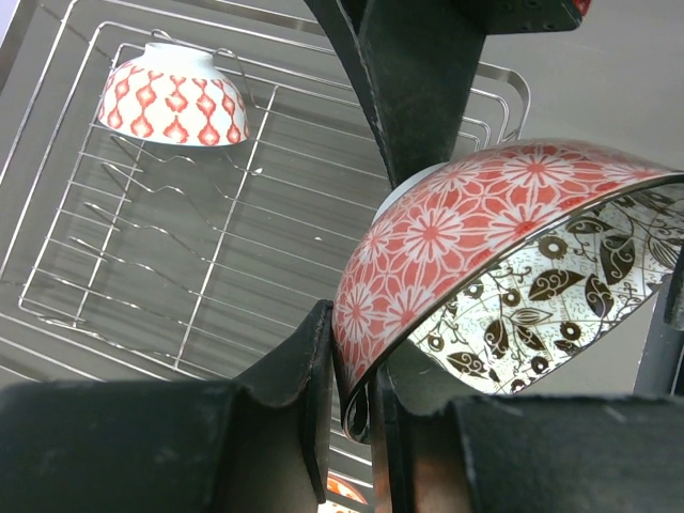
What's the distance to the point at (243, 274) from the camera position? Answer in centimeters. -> 39.8 centimeters
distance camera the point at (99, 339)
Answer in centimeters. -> 40.6 centimeters
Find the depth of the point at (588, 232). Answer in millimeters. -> 141 millimeters
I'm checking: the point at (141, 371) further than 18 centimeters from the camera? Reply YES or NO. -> YES
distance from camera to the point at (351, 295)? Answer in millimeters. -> 101 millimeters
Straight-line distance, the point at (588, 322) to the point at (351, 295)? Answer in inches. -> 3.9 inches
